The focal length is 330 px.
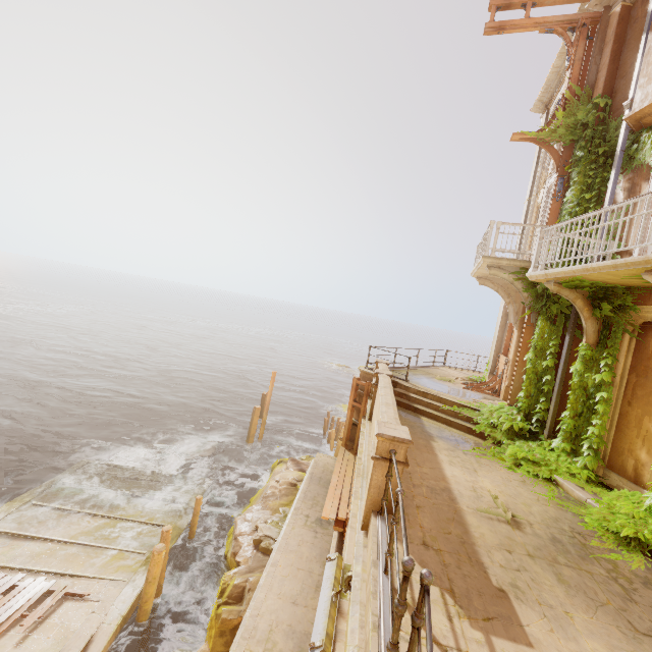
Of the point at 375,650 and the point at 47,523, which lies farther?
the point at 47,523

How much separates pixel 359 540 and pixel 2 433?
2597 centimetres

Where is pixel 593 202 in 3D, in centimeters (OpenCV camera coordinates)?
(718, -333, 876)

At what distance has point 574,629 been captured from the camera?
3.47 m

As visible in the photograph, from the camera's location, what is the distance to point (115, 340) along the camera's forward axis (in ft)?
170

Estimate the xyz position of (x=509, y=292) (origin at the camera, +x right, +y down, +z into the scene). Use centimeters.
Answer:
(701, -126, 1242)

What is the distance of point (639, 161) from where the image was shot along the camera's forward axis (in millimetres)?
7734

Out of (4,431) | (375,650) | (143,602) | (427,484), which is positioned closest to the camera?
(375,650)

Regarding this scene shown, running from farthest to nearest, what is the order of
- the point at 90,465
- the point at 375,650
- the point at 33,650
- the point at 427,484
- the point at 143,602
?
the point at 90,465 → the point at 143,602 → the point at 33,650 → the point at 427,484 → the point at 375,650

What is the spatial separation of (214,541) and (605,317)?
16.7m

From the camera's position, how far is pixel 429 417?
10289mm

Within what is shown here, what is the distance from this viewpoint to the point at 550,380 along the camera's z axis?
8914 millimetres

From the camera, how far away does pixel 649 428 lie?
6.50 m

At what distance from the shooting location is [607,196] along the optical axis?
26.9 feet

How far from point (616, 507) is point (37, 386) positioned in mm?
37856

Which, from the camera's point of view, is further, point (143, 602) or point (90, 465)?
point (90, 465)

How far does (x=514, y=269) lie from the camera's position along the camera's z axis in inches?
397

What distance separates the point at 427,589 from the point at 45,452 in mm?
24467

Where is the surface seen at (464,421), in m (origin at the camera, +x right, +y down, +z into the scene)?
(4.21, 2.91, 9.95)

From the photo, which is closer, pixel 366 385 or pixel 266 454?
pixel 366 385

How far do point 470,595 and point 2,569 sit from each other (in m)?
14.6

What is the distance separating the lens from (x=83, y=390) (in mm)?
29281

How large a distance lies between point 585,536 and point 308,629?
20.7ft
